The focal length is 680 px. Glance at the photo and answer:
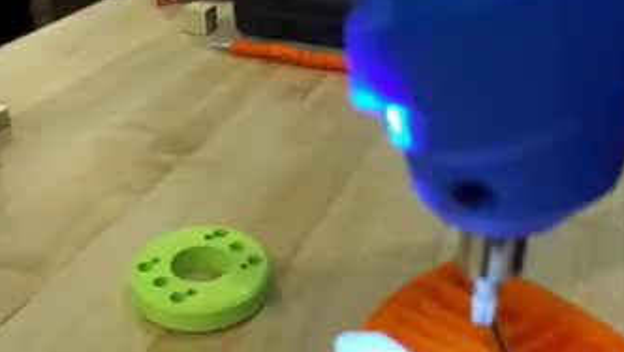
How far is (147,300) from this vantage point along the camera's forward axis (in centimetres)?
40.0

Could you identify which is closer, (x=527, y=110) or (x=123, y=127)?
(x=527, y=110)

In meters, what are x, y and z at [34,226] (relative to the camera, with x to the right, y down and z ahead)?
(-0.200, 0.037, 0.492)

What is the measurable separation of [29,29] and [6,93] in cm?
220.6

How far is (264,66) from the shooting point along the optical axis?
765 millimetres

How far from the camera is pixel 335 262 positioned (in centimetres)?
46.8

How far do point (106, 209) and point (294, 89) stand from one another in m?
0.270

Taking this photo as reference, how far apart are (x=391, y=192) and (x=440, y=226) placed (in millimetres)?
57

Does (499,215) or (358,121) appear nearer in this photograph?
(499,215)

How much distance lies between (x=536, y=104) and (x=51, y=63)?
2.444 feet

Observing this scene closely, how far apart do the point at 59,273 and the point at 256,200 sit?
156 millimetres

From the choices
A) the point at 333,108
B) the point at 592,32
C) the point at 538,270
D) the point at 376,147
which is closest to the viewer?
the point at 592,32

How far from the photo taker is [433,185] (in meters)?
0.105

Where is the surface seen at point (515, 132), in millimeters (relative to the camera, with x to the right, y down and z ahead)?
(27, -6, 92)

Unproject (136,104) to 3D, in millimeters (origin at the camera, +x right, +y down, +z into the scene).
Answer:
(-171, -68, 675)

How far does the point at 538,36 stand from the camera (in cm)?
8.4

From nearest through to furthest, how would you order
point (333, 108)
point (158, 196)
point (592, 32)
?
point (592, 32) < point (158, 196) < point (333, 108)

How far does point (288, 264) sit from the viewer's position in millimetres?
464

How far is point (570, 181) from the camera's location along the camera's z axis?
9.7 centimetres

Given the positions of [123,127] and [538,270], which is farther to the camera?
[123,127]

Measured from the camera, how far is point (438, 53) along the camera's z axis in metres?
0.088

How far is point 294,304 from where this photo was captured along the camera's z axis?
430 mm
